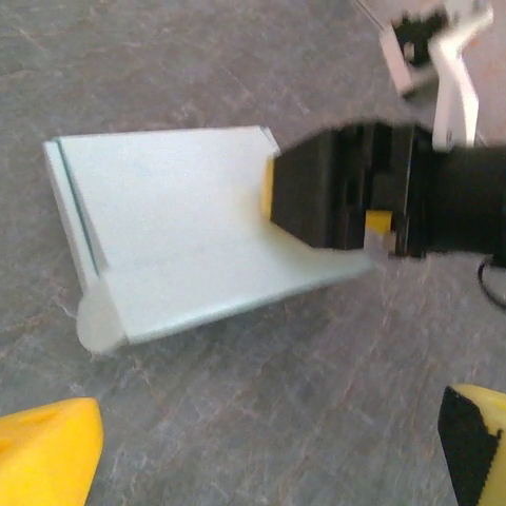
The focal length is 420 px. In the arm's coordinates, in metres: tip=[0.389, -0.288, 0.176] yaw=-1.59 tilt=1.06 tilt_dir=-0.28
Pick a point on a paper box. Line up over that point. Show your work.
Paper box: pixel (174, 227)
Going straight down, the gripper lands at: (150, 463)
Offset right in the image ≈ -0.012 m (measured parallel to the ground, though from here the point appears right of the landing spot)
Offset up in the image ≈ 0.113 m
Image right, in the arm's axes = (cos(yaw), sin(yaw)) = (cos(-1.59), sin(-1.59)) = (-0.019, -1.000)
Image up, in the arm's axes = (-sin(yaw), cos(yaw)) = (1.000, -0.019)
Move = offset right * image right + offset up * image up = -0.012 * (-0.019, -1.000) + 0.113 * (1.000, -0.019) = (0.113, 0.010) m
Target = tip + move = (0.389, -0.288) + (0.113, 0.010) = (0.502, -0.278) m
Length of the move = sqrt(0.113^2 + 0.010^2) = 0.113 m
Lined up before the move (within 0.02 m)? 0.113 >= 0.02, so no
